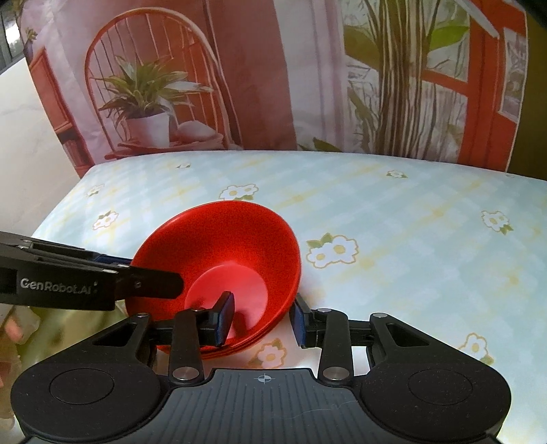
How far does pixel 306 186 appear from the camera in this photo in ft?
0.969

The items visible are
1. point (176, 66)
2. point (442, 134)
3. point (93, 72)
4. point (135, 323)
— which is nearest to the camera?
point (135, 323)

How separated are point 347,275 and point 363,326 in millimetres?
120

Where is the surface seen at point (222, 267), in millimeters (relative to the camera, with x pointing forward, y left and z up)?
(185, 29, -21)

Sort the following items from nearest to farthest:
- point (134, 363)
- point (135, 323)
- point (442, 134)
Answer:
point (134, 363)
point (135, 323)
point (442, 134)

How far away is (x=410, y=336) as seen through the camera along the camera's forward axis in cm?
6.9

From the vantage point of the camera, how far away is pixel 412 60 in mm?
249

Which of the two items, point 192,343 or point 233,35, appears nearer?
point 192,343

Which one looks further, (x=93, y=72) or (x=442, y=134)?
(x=93, y=72)

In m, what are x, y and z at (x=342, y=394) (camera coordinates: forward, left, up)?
(0.050, -0.019, -0.037)

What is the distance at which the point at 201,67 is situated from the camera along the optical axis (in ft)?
1.229

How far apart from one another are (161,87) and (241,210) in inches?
16.91

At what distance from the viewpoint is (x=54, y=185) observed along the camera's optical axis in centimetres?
81.7

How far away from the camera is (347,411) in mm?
44

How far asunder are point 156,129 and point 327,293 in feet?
1.704

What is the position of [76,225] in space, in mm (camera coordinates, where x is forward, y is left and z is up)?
(340, 308, 21)

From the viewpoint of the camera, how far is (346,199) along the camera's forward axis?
26.7 centimetres

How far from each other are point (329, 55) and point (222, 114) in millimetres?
232

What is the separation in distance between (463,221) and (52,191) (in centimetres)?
130.0

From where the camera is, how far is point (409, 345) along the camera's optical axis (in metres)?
0.067

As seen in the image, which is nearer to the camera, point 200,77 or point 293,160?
point 293,160

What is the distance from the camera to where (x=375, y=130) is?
1.191ft

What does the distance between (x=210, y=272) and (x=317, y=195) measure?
157 mm
